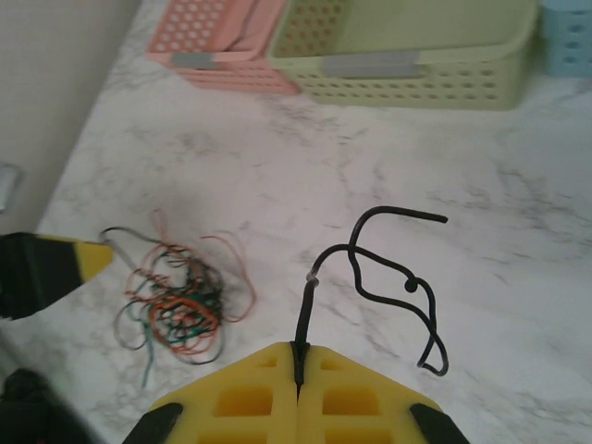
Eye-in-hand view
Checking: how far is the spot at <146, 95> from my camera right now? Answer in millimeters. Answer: 590 mm
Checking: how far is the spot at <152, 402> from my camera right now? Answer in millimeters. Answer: 385 mm
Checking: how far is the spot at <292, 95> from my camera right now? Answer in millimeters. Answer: 418 mm
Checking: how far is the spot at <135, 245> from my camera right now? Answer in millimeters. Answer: 483 mm
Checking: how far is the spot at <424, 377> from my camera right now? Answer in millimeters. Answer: 262 mm
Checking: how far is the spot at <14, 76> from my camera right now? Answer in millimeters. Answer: 623 mm
